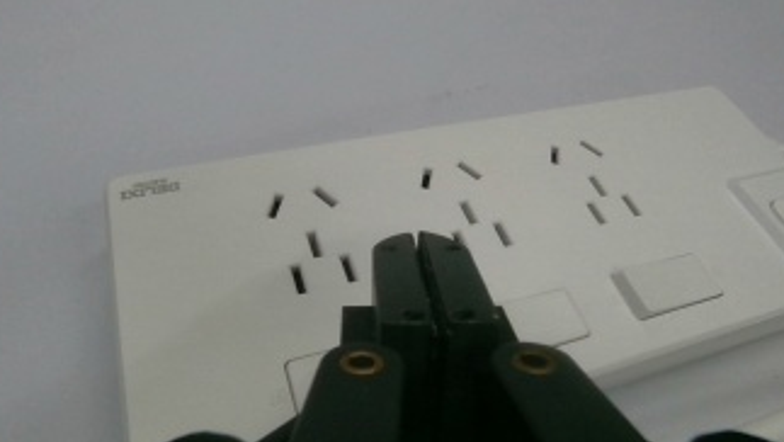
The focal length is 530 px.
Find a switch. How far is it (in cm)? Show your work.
Location: (666, 285)
Edges: (660, 260), (675, 309)
Size in pixels = sqrt((675 - 660)^2 + (309 - 260)^2) = 51 px
Actual size: about 1.4 cm
Depth = focal length * actual size / size in pixels = 530 * 1.4 / 51 = 14.5 cm
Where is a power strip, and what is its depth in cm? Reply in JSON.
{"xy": [656, 239], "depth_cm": 14.8}
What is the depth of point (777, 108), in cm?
23.1
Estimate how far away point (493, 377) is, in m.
0.07
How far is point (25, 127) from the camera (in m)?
0.18
